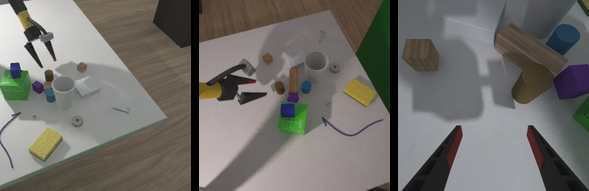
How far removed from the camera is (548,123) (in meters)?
0.144

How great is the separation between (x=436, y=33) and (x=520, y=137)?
0.210m

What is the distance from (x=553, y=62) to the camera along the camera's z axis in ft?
0.467

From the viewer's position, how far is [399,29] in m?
0.178

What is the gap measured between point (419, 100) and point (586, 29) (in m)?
0.322

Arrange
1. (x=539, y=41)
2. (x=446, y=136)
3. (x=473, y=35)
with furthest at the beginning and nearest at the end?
(x=473, y=35) > (x=539, y=41) > (x=446, y=136)

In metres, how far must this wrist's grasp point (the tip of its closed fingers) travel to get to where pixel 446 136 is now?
0.064

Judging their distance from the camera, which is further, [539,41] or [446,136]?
[539,41]

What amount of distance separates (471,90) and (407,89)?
0.087m

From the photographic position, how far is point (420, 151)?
4.81 inches

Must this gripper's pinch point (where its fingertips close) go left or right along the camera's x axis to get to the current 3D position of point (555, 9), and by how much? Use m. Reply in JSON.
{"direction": "right", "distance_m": 0.080}

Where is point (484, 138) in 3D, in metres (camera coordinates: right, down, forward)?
(-0.011, 0.053, 0.132)

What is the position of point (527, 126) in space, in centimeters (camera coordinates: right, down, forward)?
(4.4, 4.0, 14.0)

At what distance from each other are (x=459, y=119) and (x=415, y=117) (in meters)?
0.054

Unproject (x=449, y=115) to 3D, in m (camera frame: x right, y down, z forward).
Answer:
(-0.057, 0.025, 0.138)

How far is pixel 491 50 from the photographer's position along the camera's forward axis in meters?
0.178

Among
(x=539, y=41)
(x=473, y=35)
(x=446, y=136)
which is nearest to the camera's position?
(x=446, y=136)

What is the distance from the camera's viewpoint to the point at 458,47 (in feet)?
0.573

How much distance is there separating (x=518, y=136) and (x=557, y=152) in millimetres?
51

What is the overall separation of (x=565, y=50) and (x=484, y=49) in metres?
0.122

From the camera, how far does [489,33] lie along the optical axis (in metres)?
0.163

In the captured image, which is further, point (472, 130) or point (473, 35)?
point (473, 35)

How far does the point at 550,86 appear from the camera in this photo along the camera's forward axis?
0.108m

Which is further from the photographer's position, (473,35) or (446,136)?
(473,35)

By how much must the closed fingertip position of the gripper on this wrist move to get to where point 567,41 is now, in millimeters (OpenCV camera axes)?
(97, -107, 35)

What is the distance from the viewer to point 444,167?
72 millimetres
